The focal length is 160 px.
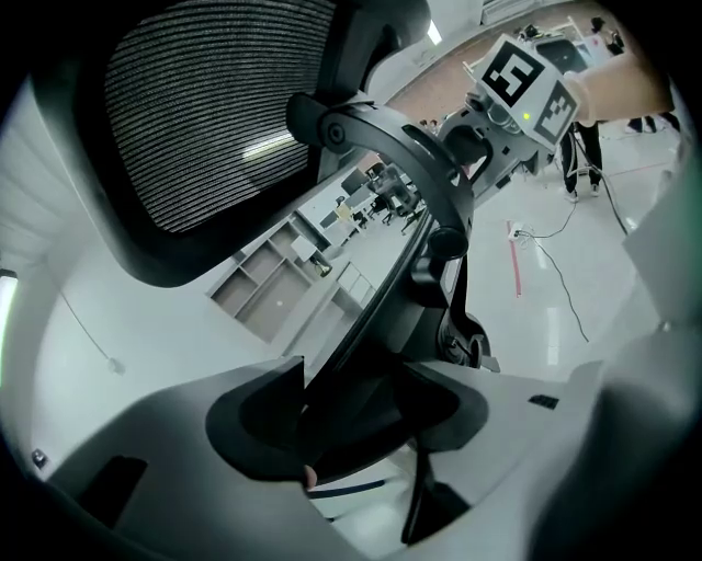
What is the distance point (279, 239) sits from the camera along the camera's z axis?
131.8cm

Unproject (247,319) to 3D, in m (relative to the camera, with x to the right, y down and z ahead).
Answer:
(-0.788, 0.313, 1.125)

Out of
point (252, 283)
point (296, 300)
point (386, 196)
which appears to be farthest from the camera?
point (386, 196)

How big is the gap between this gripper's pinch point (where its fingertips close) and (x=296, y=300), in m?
1.362

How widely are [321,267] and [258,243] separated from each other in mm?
539

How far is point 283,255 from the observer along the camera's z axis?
127.2 cm

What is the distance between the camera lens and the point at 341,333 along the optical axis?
1419mm

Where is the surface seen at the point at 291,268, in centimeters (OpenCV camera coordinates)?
(-50.9, -8.1, 136.6)

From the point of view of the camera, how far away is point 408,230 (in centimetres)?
245.1

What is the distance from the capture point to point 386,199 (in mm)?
2204

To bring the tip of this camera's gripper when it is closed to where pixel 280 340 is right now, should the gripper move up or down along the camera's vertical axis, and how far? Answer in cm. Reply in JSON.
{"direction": "down", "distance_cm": 37.5}

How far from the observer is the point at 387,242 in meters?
2.735

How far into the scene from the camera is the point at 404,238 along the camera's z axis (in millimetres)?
2433

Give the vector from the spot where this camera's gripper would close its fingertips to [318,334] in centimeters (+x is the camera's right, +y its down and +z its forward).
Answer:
(-29.1, 44.4, 129.1)

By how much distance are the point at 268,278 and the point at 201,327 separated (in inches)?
24.18

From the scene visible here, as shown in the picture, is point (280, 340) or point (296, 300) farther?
point (296, 300)

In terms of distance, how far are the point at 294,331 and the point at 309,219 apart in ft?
12.697

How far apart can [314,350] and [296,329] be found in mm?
475

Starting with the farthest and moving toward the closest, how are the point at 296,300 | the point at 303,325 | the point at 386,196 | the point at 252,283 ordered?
the point at 386,196, the point at 296,300, the point at 252,283, the point at 303,325

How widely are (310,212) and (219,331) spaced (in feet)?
13.051

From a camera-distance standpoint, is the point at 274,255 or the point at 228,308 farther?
the point at 274,255

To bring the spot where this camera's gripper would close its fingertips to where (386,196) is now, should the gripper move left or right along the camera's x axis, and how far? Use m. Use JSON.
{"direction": "right", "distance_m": 0.495}

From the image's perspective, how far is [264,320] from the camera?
47.47 inches

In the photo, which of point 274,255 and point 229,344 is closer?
point 229,344

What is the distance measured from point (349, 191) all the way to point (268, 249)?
247.6 centimetres

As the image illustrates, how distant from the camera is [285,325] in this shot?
1.197 metres

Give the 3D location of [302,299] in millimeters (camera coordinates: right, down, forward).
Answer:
(-405, 177, 1340)
